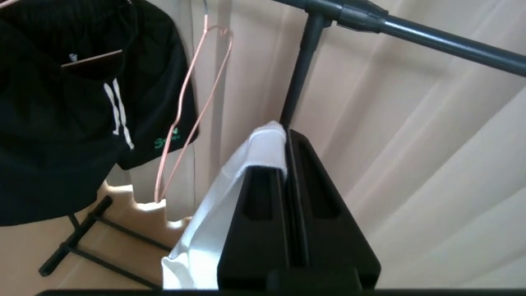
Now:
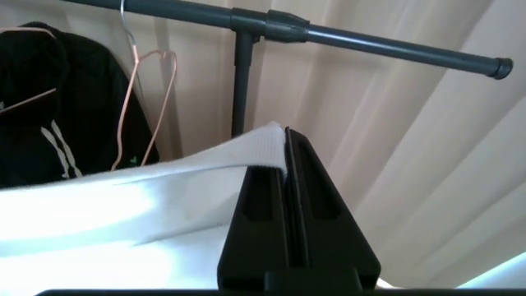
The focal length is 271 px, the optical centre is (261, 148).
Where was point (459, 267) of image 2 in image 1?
out of view
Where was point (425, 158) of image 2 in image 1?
[473, 181]
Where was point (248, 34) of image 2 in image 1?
[321, 17]
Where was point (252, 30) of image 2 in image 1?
[327, 13]
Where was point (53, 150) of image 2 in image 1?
[111, 106]
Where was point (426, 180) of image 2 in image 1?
[468, 205]
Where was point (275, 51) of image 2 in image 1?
[335, 44]
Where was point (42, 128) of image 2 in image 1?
[105, 84]
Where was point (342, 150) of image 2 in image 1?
[383, 157]
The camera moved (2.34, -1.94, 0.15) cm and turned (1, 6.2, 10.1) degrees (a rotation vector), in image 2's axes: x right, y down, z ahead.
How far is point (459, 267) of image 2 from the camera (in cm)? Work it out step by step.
Match in image 1: out of view, so can't triangulate
Depth by eye: about 111.2 cm
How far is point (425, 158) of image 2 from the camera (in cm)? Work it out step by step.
Match in image 1: (473, 181)
Lens distortion: small
With the camera's turn undone = (473, 181) rotated by (-1, -6.2, -10.1) degrees = (432, 151)
Disparity in x = 432 - 425 = 7 px, too small to triangulate
Depth by eye: about 74.4 cm
